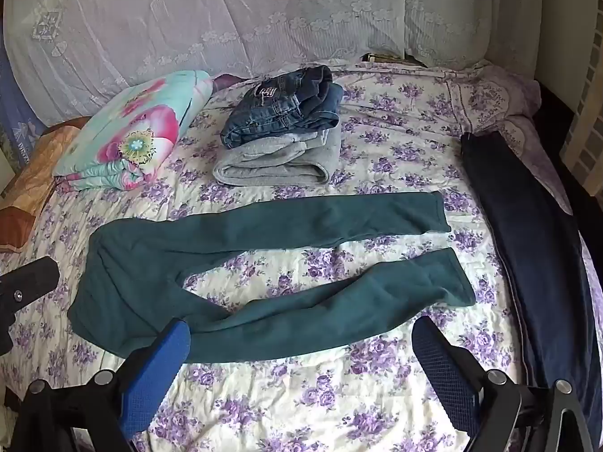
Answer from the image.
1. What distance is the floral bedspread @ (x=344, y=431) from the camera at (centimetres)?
27.3 cm.
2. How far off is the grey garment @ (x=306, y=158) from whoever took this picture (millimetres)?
490 mm.
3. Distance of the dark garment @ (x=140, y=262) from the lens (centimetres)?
43.7 cm.
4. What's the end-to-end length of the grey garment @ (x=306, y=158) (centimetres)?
24.7 cm.
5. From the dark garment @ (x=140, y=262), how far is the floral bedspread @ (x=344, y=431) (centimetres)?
42.7 cm.
